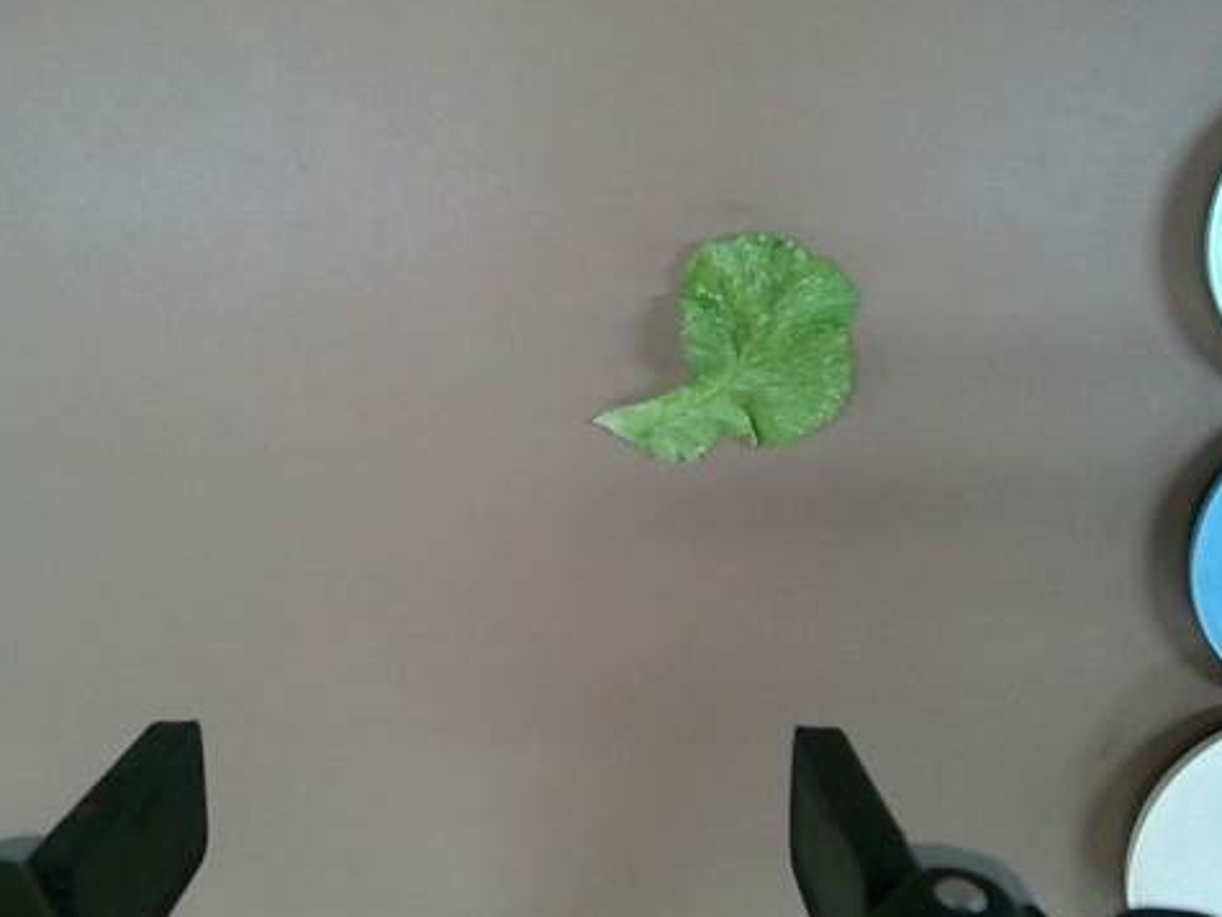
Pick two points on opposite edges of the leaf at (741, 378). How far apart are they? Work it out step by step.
True size ≈ 14.0 cm
Edges: (695, 457), (813, 256)
Size in pixels = √((813 − 695)² + (457 − 256)²) = 233 px
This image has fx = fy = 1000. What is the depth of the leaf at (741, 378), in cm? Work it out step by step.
Distance from the camera = focal length × true size / size in pixels = 1000 × 14.0 / 233 = 60.1 cm
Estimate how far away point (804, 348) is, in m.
0.596
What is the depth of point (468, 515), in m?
0.625
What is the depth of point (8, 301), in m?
0.604
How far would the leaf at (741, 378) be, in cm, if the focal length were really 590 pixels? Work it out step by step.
Distance from the camera = focal length × true size / size in pixels = 590 × 14.0 / 233 = 35.5 cm
